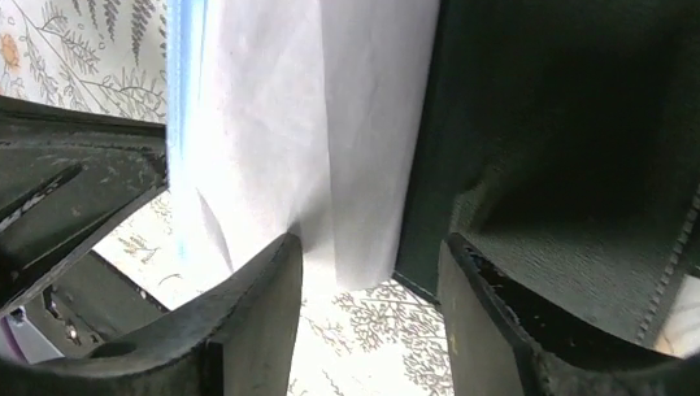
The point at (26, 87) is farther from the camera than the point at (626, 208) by 18.6cm.
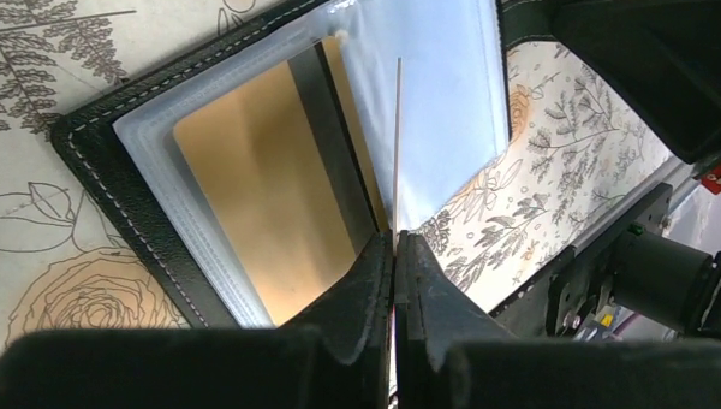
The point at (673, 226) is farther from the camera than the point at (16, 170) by 39.7cm.
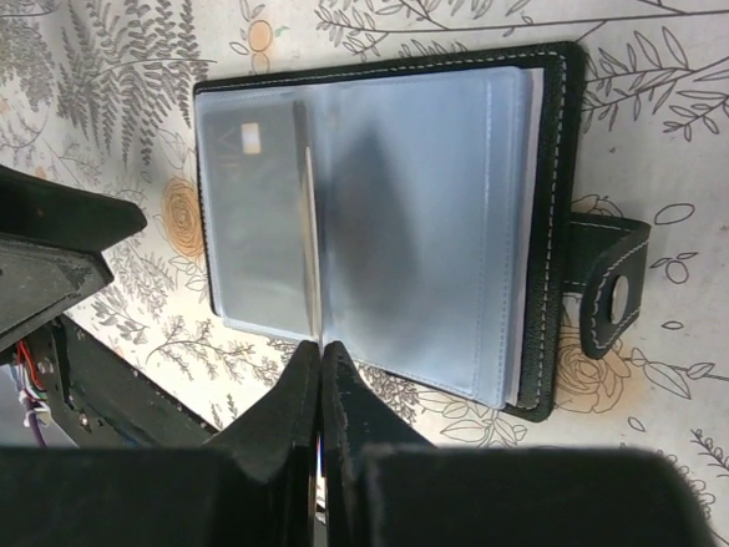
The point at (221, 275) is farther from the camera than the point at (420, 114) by 7.3cm.
